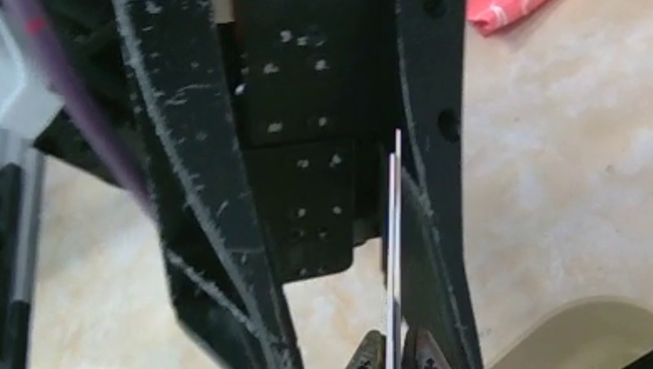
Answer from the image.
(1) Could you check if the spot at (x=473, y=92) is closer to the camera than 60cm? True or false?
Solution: True
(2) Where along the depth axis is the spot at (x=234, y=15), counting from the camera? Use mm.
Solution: Around 192mm
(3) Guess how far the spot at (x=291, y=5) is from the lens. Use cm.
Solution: Around 19.6cm
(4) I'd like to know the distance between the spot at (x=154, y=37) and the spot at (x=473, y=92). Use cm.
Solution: Around 25.6cm
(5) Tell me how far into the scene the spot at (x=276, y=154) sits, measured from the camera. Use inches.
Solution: Around 8.4in
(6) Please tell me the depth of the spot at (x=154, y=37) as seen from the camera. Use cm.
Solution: Around 17.8cm
